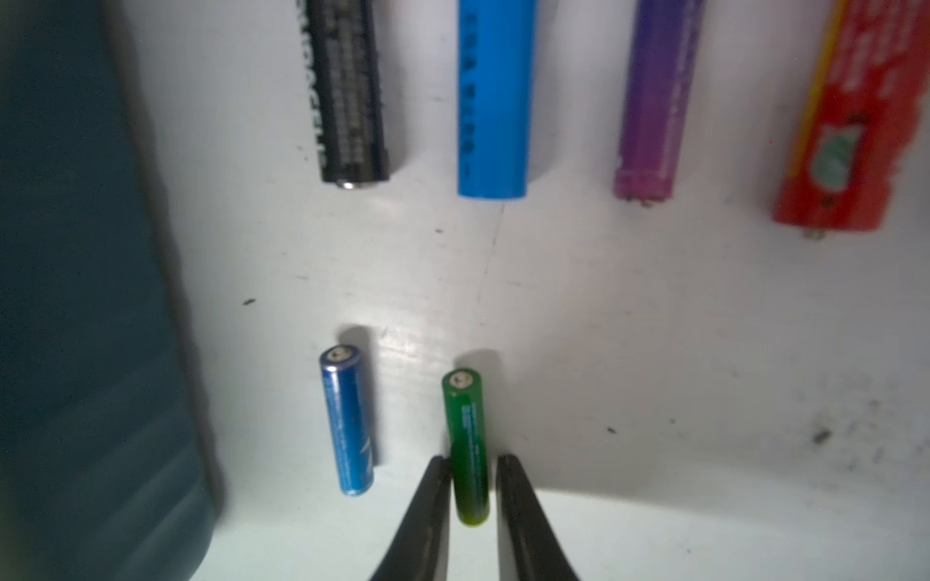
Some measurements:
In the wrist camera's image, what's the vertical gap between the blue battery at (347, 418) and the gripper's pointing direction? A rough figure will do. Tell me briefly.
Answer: 2 cm up relative to the gripper axis.
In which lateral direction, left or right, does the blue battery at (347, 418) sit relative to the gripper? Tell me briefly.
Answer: Confirmed: left.
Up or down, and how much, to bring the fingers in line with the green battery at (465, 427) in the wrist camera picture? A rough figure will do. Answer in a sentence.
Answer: Move 2 cm up.
